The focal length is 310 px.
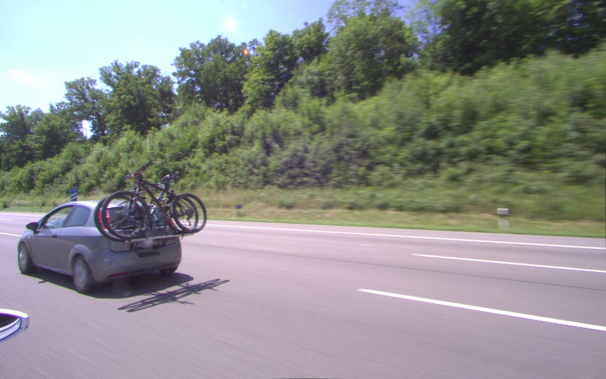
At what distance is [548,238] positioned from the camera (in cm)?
1170

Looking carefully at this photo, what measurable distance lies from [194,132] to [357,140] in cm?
2370

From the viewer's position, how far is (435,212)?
687 inches

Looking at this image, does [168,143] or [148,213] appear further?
[168,143]

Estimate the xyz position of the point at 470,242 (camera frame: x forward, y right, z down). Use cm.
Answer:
(1060, 573, 156)

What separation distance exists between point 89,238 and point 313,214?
16379 millimetres

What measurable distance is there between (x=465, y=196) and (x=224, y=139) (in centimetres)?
2588

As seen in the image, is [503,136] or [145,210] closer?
[145,210]

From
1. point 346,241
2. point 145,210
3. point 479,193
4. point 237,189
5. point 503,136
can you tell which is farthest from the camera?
point 237,189

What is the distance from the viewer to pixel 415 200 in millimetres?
18278

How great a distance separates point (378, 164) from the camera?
2261cm

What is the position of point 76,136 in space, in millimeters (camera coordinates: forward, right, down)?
(79205, -58019, -14499)

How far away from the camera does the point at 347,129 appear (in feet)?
81.1

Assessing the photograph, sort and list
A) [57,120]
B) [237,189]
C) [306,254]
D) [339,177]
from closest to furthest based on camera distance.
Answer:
[306,254]
[339,177]
[237,189]
[57,120]

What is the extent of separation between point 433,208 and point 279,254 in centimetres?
1218

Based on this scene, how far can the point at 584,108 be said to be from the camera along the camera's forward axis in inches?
711

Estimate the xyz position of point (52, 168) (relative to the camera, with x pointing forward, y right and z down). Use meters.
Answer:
(50.86, -41.18, -4.29)

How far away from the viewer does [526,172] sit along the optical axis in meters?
17.5

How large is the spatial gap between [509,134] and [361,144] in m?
9.28

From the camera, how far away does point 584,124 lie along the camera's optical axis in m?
17.1

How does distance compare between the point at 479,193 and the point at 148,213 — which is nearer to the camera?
the point at 148,213

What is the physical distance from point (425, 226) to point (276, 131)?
17659 millimetres

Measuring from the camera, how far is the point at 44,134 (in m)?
77.1
